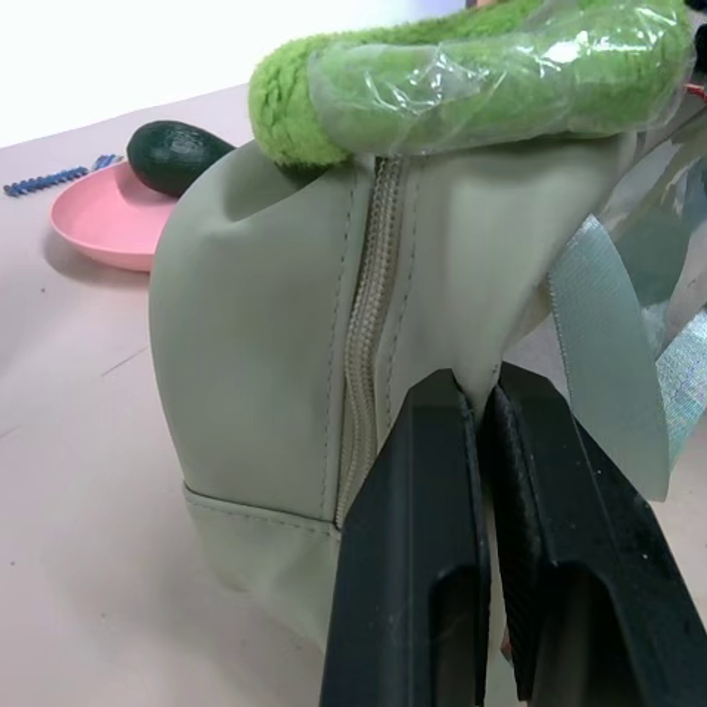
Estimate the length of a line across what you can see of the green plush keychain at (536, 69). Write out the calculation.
Physical size ≈ 7.5 cm
Endpoints: (250, 100), (691, 53)
Size in the image = √((691 - 250)² + (100 - 53)²) = 443 px
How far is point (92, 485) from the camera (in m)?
0.234
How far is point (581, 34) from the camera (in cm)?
9.0
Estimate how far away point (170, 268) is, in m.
0.119
